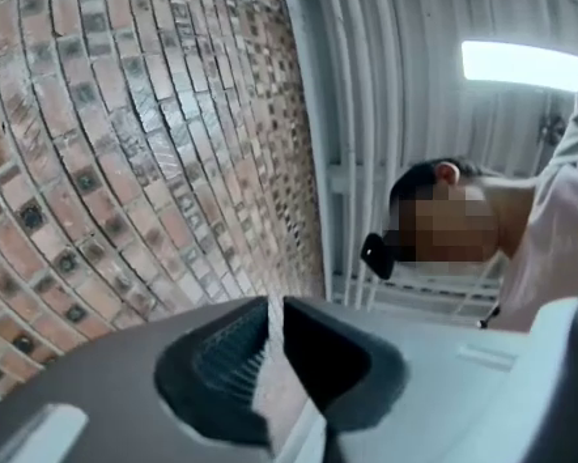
the point at [101, 135] depth estimate - 24cm
Distance (the point at [232, 225], the point at [324, 97]) - 131cm
lens-to-point at [238, 217] distance - 67cm
